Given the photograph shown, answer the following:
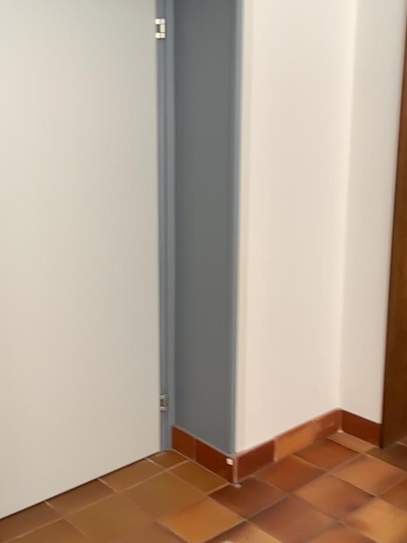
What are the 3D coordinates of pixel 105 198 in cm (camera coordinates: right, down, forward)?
(-39, -29, 288)

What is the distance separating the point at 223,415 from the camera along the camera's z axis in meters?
3.08

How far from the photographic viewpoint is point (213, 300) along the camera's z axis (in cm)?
299

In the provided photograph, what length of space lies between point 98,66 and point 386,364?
5.96 feet

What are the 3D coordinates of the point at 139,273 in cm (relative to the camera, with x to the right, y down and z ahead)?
(-27, 1, 308)

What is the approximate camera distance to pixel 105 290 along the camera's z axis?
2973 millimetres

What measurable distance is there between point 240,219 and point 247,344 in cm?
55

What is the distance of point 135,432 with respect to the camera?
3.23m

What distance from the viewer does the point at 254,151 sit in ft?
9.32

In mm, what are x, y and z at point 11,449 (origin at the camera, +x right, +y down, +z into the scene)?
(-737, 678, 2805)

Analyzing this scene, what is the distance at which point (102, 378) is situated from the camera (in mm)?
3048

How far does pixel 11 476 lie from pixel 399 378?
1.74m

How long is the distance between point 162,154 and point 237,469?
1378 mm

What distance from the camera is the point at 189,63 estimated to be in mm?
2831

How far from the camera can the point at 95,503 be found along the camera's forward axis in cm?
289

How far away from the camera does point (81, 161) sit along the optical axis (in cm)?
277

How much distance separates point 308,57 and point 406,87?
43 centimetres

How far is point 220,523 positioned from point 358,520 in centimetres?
53
